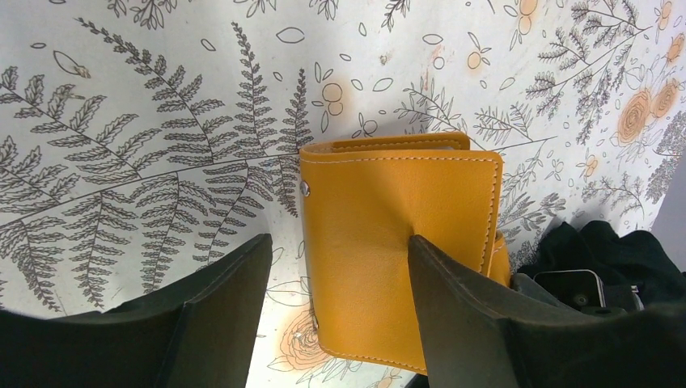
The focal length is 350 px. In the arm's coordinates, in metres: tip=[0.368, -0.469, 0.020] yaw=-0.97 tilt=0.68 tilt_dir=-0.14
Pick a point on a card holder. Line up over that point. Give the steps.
Card holder: at (388, 218)
Spot straight below the gripper: (338, 240)
Offset right in the picture ~ 0.018 m
Offset up in the picture ~ 0.011 m
Picture right, in the arm's axes = (cos(yaw), sin(yaw)) = (cos(-0.97), sin(-0.97)) = (0.565, -0.825)
Picture up, in the arm's axes = (-sin(yaw), cos(yaw)) = (0.825, 0.565)
Move = offset right * picture right + offset up * picture up = 0.018 * (0.565, -0.825) + 0.011 * (0.825, 0.565) = (0.019, -0.009) m
Target = tip + move = (0.368, -0.469) + (0.019, -0.009) = (0.387, -0.478) m
Distance to move = sqrt(0.019**2 + (-0.009)**2) = 0.021 m
Lined up before the move (within 0.02 m)? 0.021 >= 0.02, so no
